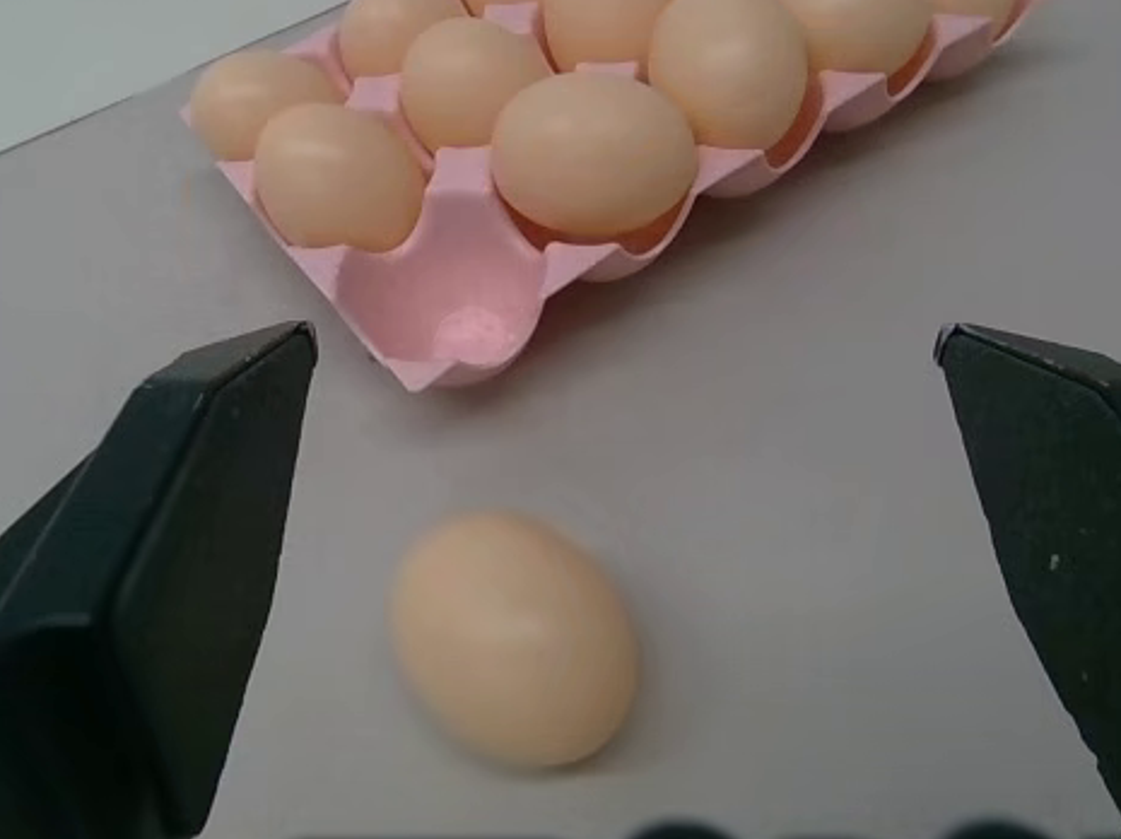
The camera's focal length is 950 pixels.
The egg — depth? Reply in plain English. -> It's roughly 15.4 cm from the lens.
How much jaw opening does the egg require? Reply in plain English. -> 3.8 cm
